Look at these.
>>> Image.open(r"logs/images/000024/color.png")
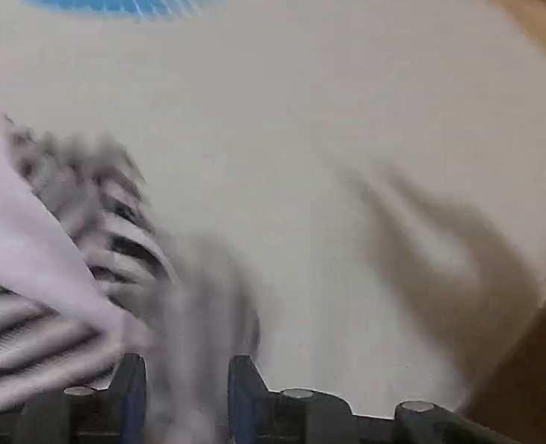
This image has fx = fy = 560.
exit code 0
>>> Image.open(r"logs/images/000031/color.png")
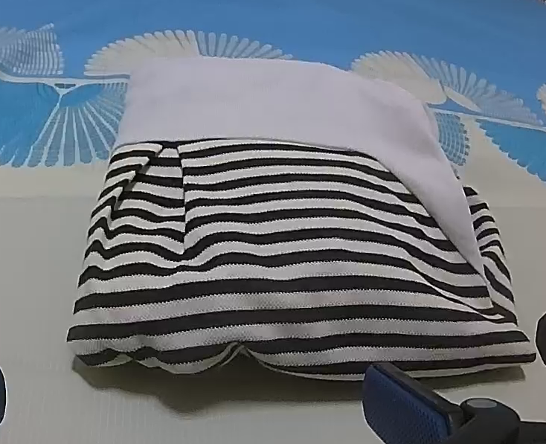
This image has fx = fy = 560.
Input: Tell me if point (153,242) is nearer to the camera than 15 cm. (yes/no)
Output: No.
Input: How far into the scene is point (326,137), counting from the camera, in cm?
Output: 38.7 cm.
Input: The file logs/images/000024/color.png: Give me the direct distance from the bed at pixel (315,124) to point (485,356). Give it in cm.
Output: 21.6 cm.
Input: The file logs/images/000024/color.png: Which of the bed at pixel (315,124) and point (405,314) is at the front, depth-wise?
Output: Point (405,314).
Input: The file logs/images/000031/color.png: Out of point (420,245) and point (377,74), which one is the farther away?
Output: Point (377,74).
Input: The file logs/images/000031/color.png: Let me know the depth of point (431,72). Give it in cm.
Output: 72.1 cm.
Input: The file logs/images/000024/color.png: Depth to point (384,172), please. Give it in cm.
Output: 42.3 cm.
